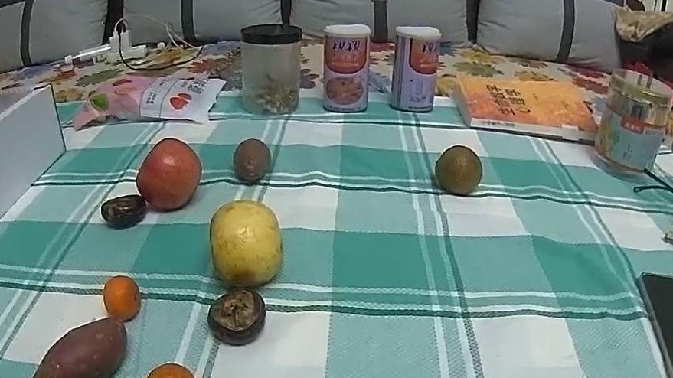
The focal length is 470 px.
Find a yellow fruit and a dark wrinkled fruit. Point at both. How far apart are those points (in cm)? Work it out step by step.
Yellow fruit: at (246, 242), depth ≈ 31.9 cm
Dark wrinkled fruit: at (238, 315), depth ≈ 30.2 cm
Gap across the image ≈ 4.8 cm
Depth gap = 31.9 − 30.2 = 1.7 cm
Total distance = √(gap across the image² + depth gap²) = √(4.8² + 1.7²) = 5.1 cm
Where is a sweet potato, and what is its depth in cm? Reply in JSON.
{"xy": [89, 353], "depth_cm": 26.1}
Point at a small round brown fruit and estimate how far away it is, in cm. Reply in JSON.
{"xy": [250, 160], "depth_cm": 46.4}
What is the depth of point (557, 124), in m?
0.591
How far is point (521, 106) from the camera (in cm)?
62.2
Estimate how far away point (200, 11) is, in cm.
126.3
